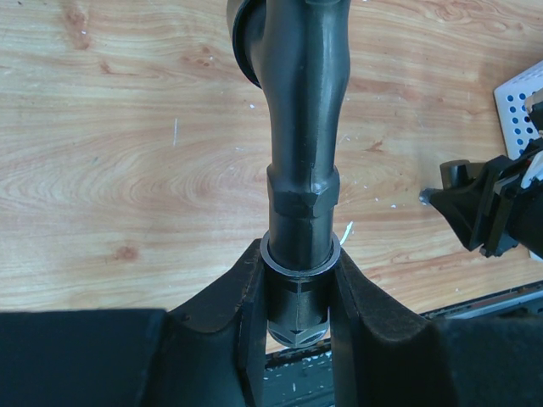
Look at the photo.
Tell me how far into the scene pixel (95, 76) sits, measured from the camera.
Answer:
11.0 in
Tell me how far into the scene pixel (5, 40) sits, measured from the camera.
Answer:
10.2 in
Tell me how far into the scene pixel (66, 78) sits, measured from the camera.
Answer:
10.8 in
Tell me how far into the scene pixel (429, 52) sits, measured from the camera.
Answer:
15.9 in
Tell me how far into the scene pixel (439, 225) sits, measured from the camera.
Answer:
17.2 in
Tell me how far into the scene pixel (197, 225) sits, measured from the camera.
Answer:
12.6 in
